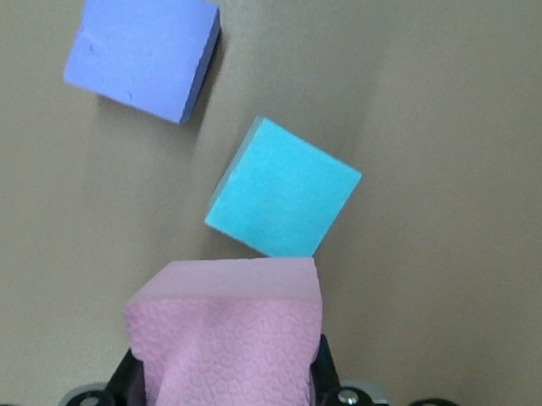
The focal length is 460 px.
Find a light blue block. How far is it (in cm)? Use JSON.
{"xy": [285, 191], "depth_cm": 23.2}
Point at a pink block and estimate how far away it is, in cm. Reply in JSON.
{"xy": [227, 371], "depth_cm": 13.5}
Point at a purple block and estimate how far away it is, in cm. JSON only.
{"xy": [143, 42], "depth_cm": 21.5}
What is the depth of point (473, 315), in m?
0.31
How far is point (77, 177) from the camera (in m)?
0.28
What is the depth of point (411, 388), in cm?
32.2
